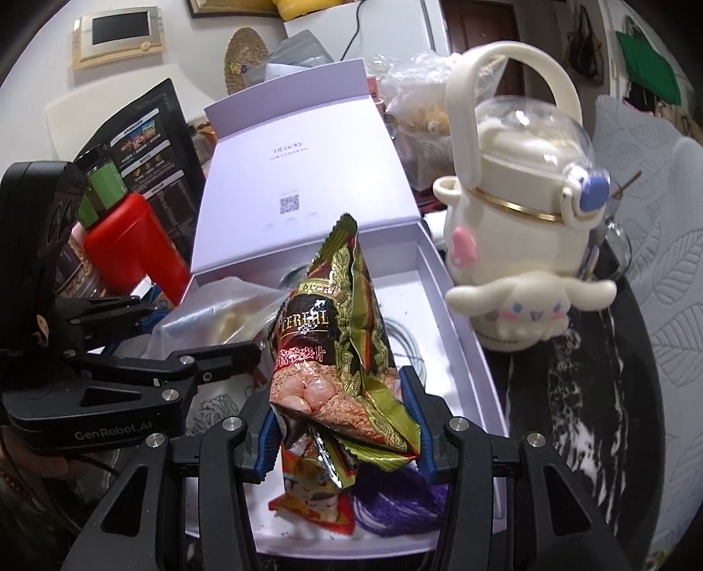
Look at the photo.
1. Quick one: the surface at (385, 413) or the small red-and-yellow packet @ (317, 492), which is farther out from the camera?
The farther one is the small red-and-yellow packet @ (317, 492).
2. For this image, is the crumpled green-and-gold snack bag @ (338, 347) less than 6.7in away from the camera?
Yes.
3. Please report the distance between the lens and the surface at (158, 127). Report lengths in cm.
About 23.2cm from the camera.
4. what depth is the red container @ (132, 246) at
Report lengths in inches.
8.7in, roughly.
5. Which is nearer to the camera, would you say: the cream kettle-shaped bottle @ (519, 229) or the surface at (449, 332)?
The cream kettle-shaped bottle @ (519, 229) is in front.
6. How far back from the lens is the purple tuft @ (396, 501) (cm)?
It's roughly 12.4cm from the lens.
